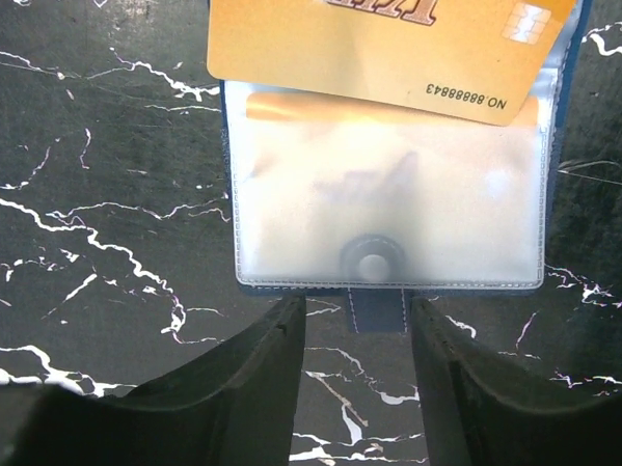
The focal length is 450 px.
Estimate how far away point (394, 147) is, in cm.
13.0
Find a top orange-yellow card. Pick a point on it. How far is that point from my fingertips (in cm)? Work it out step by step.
Where the fingertips would meet: pixel (355, 307), depth: about 14.9 cm
Top orange-yellow card: pixel (439, 56), depth: about 11.4 cm
Ahead = object depth - fingertip depth = 11.4 - 14.9 = -3.5 cm
Right of the fingertips: about 2.2 cm
Down from the fingertips: about -6.8 cm
Distance = sqrt(ahead^2 + right^2 + down^2) = sqrt((-3.5)^2 + 2.2^2 + (-6.8)^2) = 8.0 cm
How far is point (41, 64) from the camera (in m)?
0.13
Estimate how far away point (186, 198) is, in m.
0.15
